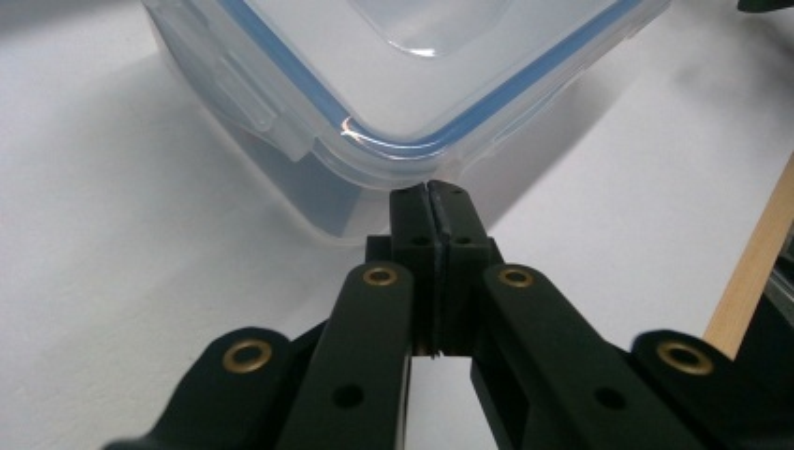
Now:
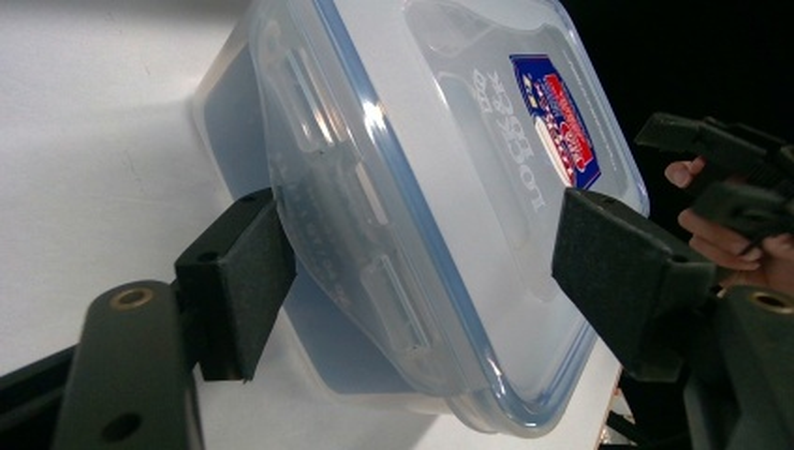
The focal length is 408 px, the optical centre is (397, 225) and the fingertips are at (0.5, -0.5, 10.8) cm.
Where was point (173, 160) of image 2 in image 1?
[160, 94]
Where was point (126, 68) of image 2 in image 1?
[112, 42]
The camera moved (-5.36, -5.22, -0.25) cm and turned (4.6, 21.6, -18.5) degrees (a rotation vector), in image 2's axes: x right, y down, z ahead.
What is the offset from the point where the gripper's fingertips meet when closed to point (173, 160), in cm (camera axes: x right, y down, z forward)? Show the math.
In image 1: (160, 94)
Lens distortion: small
With the camera's turn undone = (160, 94) rotated by (-4.6, -21.6, 18.5) degrees = (-22, -27)
Parallax in x = -22 − 173 = -195 px
Pixels from centre = -22 − 397 = -419 px
Depth = (focal length × move right − pixels from centre × move ahead) ÷ parallax = (408 × (-5.36) − (-419) × (-0.25)) ÷ (-195) = (-2186.88 − 104.75) ÷ (-195) = -2291.63 ÷ (-195) = 11.8 cm
Right of the camera = (x − centre x) × depth ÷ focal length = (173 − 397) × 11.8 ÷ 408 = -6.5 cm
Down from the camera = (y − centre y) × depth ÷ focal length = (160 − 225) × 11.8 ÷ 408 = -1.9 cm
Offset = (right, down, depth) − fingertips = (-6.5, -1.9, 11.8) − (0.5, -0.5, 10.8) = (-7.0, -1.4, 1.0) cm
Would closing now pinch that exact spot? no
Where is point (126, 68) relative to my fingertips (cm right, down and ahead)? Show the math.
In image 1: (112, 42)
Lens distortion: small
With the camera's turn undone = (112, 42) rotated by (-4.6, -21.6, 18.5) degrees = (-72, -122)
Parallax in x = -72 − 126 = -198 px
Pixels from centre = -72 − 397 = -469 px
Depth = (focal length × move right − pixels from centre × move ahead) ÷ parallax = (408 × (-5.36) − (-469) × (-0.25)) ÷ (-198) = (-2186.88 − 117.25) ÷ (-198) = -2304.13 ÷ (-198) = 11.6 cm
Right of the camera ≈ -7.8 cm
Down from the camera ≈ -4.6 cm
Offset = (right, down, depth) − fingertips = (-7.8, -4.6, 11.6) − (0.5, -0.5, 10.8) = (-8.3, -4.1, 0.8) cm
Would closing now pinch that exact spot? no
